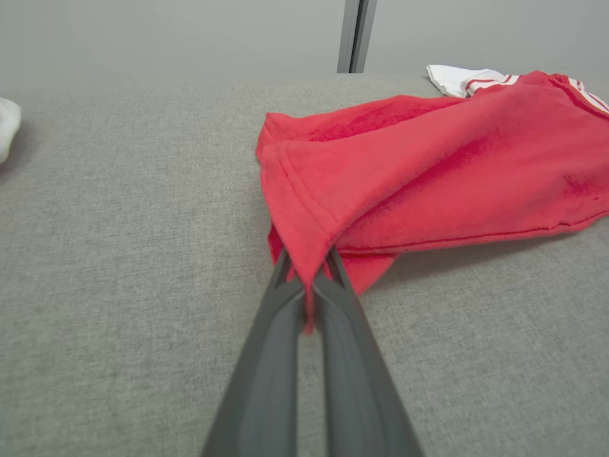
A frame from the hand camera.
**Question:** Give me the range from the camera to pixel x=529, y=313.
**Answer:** It's roughly 156mm from the lens.

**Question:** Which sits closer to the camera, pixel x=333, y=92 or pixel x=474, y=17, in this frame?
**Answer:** The closer one is pixel x=333, y=92.

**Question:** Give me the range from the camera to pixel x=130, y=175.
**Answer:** The camera is 215mm from pixel x=130, y=175.

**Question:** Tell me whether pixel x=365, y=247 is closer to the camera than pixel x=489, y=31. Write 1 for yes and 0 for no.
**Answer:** 1

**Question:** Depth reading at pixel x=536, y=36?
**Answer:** Around 682mm.

